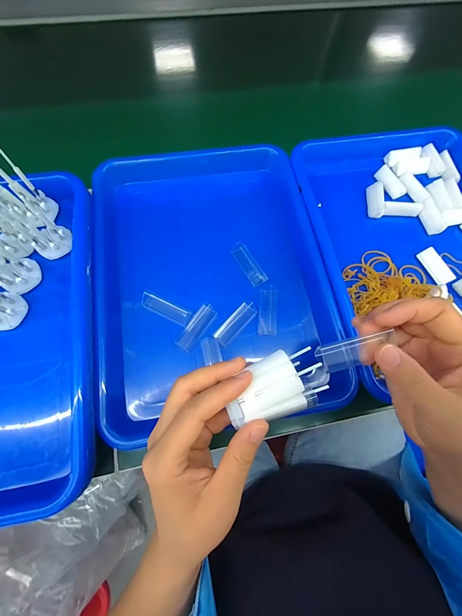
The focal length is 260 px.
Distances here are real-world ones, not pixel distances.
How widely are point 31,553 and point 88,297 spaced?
0.63 metres

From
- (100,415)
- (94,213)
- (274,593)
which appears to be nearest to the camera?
(274,593)

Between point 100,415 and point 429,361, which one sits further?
point 100,415

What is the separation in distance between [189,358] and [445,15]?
1.77 metres

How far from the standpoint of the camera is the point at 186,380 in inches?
7.59

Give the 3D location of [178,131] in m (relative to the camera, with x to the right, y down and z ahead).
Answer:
(-0.312, -1.043, 1.560)

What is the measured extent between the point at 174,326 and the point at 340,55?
130.5cm

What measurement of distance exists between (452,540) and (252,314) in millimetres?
240

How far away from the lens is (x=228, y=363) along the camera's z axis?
0.647 ft

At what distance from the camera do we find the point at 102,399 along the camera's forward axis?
243 millimetres

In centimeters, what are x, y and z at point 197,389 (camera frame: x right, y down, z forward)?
(-2.4, 5.9, 19.1)

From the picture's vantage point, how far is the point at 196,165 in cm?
33.9

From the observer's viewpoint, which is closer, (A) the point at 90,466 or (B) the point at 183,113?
(A) the point at 90,466

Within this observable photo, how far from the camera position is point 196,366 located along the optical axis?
0.28m

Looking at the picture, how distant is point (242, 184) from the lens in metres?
0.34

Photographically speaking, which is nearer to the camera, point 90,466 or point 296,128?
point 90,466

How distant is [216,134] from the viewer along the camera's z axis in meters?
1.50

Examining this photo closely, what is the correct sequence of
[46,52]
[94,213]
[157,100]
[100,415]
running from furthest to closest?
1. [157,100]
2. [46,52]
3. [94,213]
4. [100,415]

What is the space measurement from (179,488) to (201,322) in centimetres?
16.1

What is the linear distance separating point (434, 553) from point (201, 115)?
5.965 feet

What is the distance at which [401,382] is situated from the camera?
17.1cm

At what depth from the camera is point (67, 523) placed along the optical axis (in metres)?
0.57

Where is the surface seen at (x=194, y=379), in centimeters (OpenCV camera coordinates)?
(-2.6, 5.2, 19.2)
